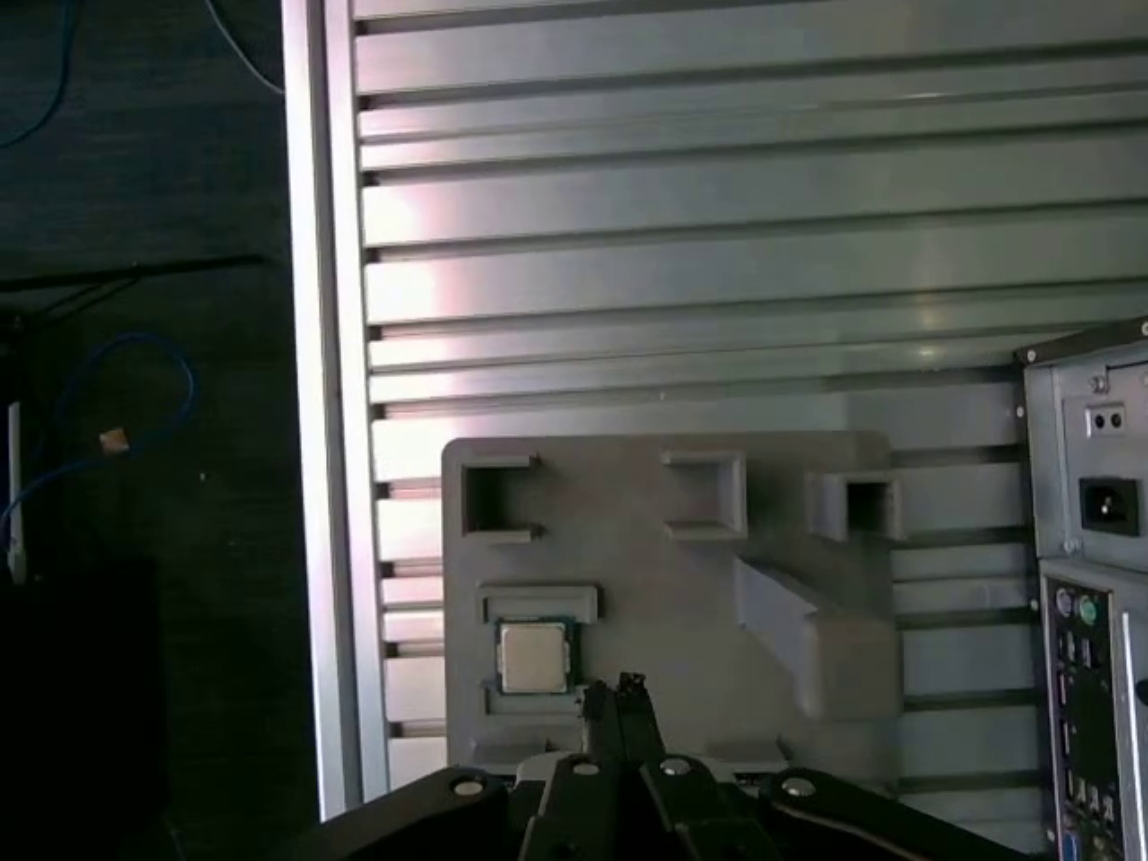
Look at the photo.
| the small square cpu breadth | 0.036 m |
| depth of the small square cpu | 0.333 m |
